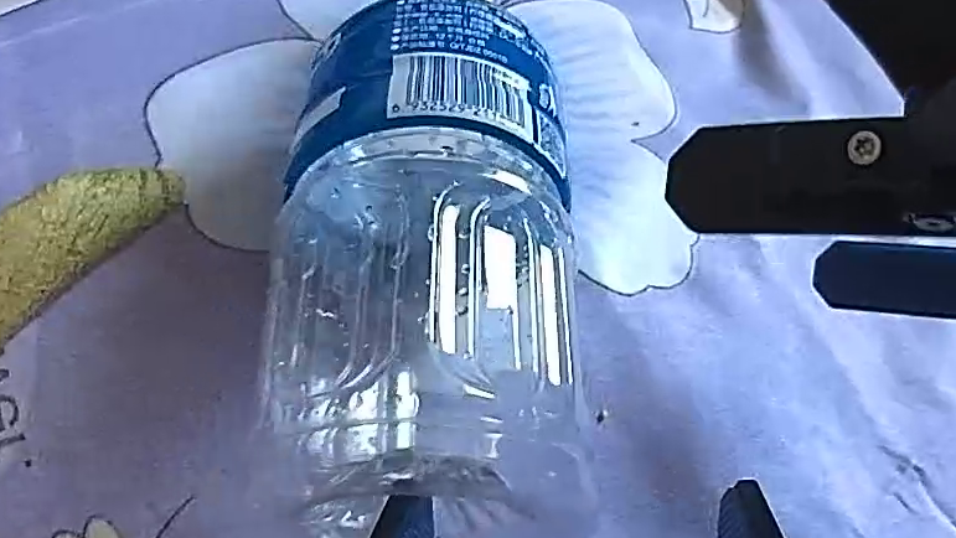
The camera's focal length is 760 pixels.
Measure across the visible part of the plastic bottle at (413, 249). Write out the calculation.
Actual size ≈ 5.3 cm
Opposite edges: (273, 258), (573, 240)
Apparent size = sqrt((573 - 273)^2 + (258 - 240)^2) = 301 px
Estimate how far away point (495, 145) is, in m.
0.137
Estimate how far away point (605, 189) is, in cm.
23.2
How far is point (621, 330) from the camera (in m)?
0.213
